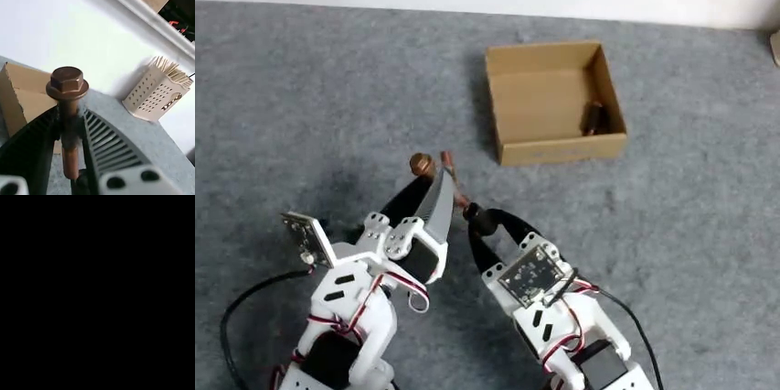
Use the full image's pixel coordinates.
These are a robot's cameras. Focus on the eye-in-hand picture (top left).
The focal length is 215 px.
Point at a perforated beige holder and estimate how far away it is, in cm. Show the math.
Pixel: (157, 92)
Edge pixels: (139, 117), (169, 78)
Size in pixels = sqrt((169 - 139)^2 + (117 - 78)^2) = 49 px
Real size ≈ 15.7 cm
Depth = focal length * real size / size in pixels = 215 * 15.7 / 49 = 68.9 cm
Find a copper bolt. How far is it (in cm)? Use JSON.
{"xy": [68, 109], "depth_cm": 11.1}
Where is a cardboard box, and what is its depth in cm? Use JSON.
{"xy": [21, 94], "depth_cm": 40.8}
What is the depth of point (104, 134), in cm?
10.3
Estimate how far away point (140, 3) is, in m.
0.525
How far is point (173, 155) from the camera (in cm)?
62.2
